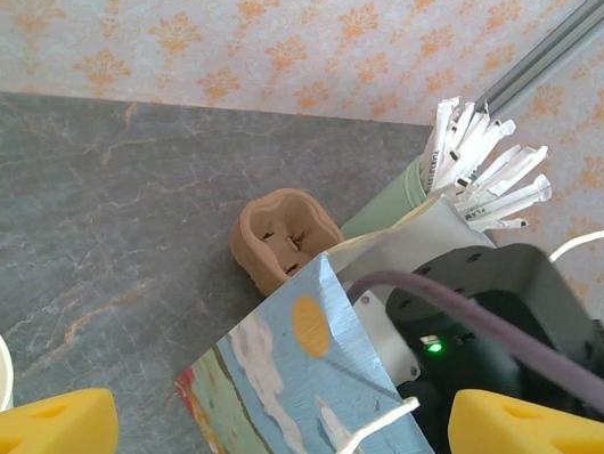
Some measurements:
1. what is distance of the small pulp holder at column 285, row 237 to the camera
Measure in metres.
0.499 m
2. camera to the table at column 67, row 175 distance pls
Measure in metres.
0.452 m
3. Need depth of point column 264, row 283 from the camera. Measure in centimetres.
43.8 cm
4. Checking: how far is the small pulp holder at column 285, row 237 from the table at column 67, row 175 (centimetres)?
23.8 cm
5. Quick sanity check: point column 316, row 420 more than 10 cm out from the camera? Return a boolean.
True
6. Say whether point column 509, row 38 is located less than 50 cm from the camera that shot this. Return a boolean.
False
